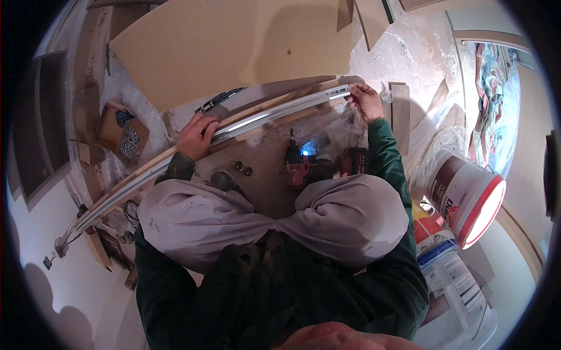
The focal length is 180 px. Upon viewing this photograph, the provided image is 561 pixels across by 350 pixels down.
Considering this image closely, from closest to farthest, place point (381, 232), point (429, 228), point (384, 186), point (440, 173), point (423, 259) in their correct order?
point (381, 232) → point (384, 186) → point (423, 259) → point (429, 228) → point (440, 173)

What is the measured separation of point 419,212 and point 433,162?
0.214 m

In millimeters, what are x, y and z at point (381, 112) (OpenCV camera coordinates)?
(251, -163, 390)

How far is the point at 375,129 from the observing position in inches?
15.78

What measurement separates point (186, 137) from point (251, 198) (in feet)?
1.066

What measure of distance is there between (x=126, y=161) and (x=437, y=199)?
1.211m

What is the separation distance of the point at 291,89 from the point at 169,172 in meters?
0.390

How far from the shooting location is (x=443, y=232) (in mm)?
353

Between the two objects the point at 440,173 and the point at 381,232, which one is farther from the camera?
the point at 440,173

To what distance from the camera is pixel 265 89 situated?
0.470 metres

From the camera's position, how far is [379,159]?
1.250ft

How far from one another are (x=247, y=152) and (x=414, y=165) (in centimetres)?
62.7

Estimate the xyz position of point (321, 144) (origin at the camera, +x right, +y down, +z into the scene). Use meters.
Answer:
(0.117, -0.096, 0.537)

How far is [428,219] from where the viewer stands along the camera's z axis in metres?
0.442

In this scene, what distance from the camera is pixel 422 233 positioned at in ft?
1.323

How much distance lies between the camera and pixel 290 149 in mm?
529

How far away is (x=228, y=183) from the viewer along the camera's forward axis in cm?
57.4

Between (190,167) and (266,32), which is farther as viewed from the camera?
(190,167)

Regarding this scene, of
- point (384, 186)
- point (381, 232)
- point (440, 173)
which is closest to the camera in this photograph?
point (381, 232)

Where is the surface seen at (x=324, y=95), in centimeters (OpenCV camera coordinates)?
(10.9, -21.3, 43.3)

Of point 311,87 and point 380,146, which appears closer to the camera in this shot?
point 380,146

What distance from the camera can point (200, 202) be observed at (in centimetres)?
26.1

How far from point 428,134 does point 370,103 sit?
0.364 metres
